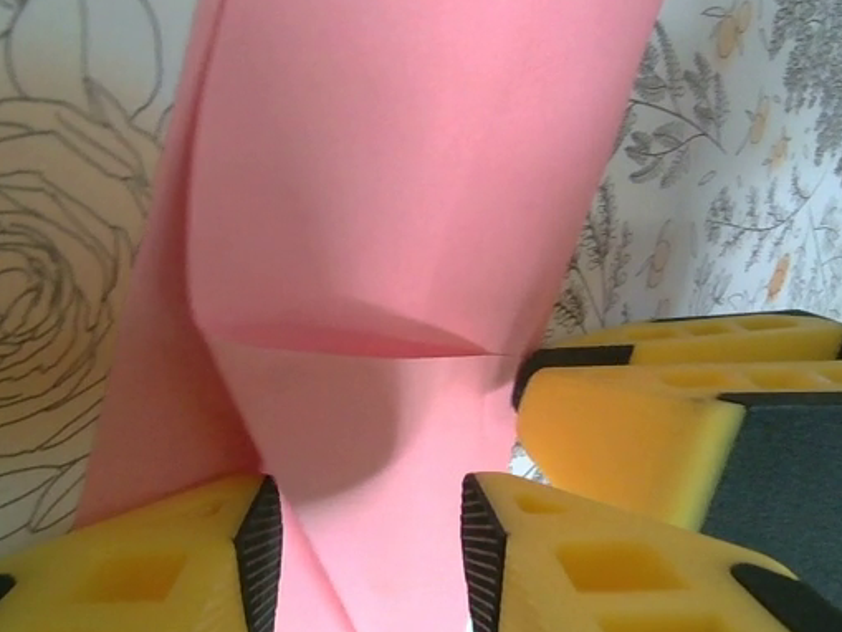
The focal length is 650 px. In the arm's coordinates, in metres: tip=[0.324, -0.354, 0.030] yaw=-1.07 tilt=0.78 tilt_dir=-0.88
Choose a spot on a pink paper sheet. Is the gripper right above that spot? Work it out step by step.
Pink paper sheet: pixel (414, 57)
Going straight down, the gripper lands at: (315, 463)
Gap right in the picture ≈ 0.021 m
Gap up in the picture ≈ 0.061 m
Picture right, in the arm's axes = (cos(yaw), sin(yaw)) = (cos(-1.07), sin(-1.07)) = (0.480, -0.877)
Picture up, in the arm's axes = (-sin(yaw), cos(yaw)) = (0.877, 0.480)
Move = gap right × picture right + gap up × picture up = 0.021 × (0.480, -0.877) + 0.061 × (0.877, 0.480) = (0.064, 0.011) m
Target = tip + move = (0.324, -0.354) + (0.064, 0.011) = (0.388, -0.343) m
Distance to move = √(0.064² + 0.011²) = 0.065 m
Lined up (within 0.02 m)? 0.065 ≥ 0.02, so no
